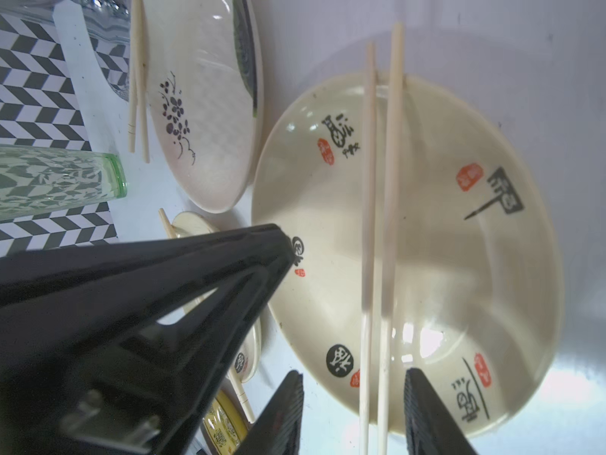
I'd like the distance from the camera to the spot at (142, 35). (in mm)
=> About 227 mm
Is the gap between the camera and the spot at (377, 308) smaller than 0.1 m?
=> No
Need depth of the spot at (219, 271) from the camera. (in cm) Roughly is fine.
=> About 9 cm
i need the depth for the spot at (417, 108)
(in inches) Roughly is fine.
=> About 3 in
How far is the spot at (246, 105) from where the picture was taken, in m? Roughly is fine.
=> About 0.17 m
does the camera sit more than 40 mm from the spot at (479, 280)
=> Yes
